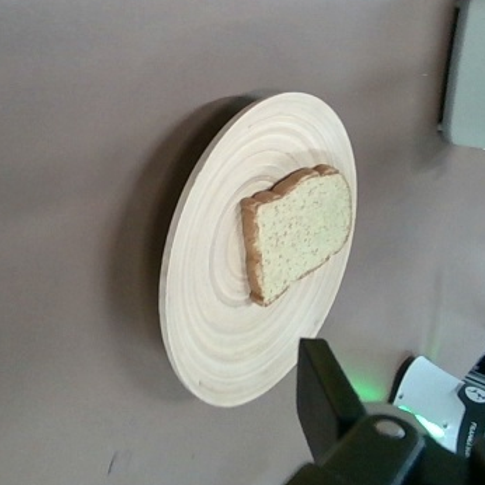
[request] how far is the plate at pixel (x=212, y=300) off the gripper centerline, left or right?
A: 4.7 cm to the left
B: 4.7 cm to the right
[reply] B
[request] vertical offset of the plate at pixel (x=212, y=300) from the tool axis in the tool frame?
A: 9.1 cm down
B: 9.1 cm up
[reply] A
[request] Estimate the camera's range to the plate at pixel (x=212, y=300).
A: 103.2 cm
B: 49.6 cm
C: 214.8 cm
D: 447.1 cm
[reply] B
